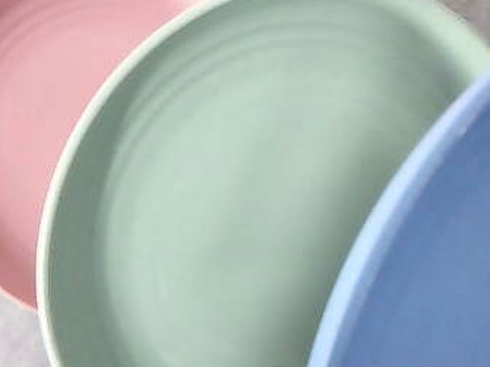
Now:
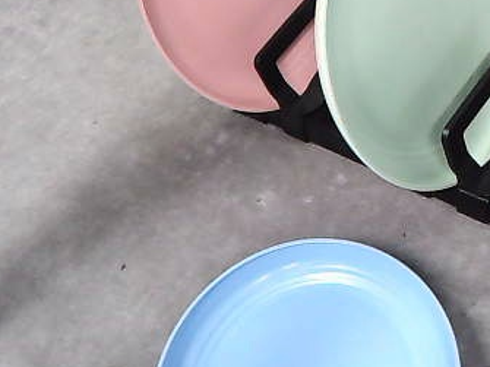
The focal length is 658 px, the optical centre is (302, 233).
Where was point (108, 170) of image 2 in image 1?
out of view
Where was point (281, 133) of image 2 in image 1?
hidden
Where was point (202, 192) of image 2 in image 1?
out of view
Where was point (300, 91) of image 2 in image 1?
hidden
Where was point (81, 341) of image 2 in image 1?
out of view
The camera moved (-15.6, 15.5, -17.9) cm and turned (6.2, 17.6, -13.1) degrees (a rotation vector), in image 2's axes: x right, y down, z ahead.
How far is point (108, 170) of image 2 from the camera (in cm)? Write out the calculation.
In image 1: out of view, so can't triangulate
Depth: about 59.7 cm
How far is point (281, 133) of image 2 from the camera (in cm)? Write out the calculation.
In image 1: hidden, so can't triangulate
Depth: about 55.2 cm
